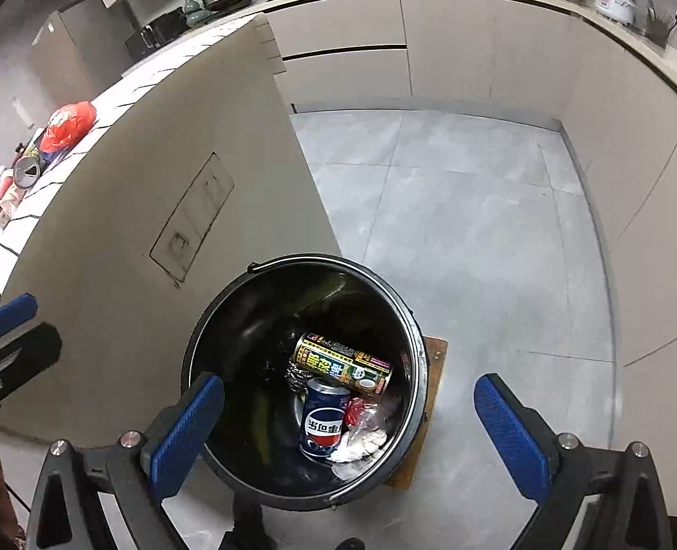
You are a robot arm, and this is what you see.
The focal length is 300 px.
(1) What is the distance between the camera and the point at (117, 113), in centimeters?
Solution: 22.3
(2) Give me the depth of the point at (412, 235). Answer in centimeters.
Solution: 109.8
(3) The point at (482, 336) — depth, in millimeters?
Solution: 853
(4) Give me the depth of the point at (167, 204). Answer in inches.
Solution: 13.3
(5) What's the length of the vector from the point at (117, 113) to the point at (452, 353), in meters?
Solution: 0.960
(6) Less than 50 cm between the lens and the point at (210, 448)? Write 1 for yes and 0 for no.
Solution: 1
